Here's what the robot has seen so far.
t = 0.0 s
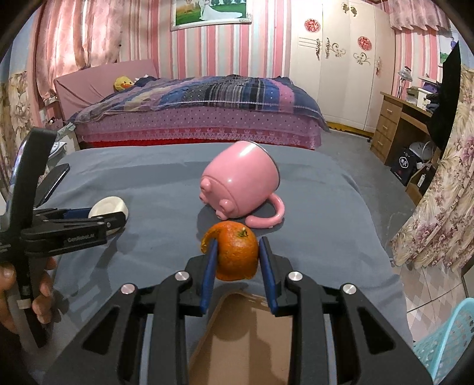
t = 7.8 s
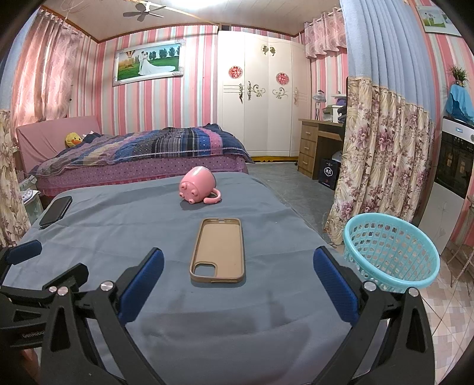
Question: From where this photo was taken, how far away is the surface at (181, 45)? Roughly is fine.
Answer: Its depth is about 90 inches.

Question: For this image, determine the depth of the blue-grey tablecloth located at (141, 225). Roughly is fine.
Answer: Roughly 13 inches.

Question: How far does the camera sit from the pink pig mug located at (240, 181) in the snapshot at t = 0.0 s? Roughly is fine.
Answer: Roughly 7 inches from the viewpoint.

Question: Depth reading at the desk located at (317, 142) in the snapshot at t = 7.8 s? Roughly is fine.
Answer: Roughly 78 inches.

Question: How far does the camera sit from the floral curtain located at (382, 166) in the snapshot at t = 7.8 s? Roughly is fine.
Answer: I'd say 30 inches.

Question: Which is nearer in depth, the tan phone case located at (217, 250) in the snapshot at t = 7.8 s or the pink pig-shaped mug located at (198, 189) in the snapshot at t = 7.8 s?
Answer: The tan phone case, I think.

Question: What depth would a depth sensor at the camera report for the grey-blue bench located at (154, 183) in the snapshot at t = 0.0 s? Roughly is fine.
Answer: I'd say 10 inches.

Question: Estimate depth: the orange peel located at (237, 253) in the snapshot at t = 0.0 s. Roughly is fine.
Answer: Roughly 4 inches from the viewpoint.

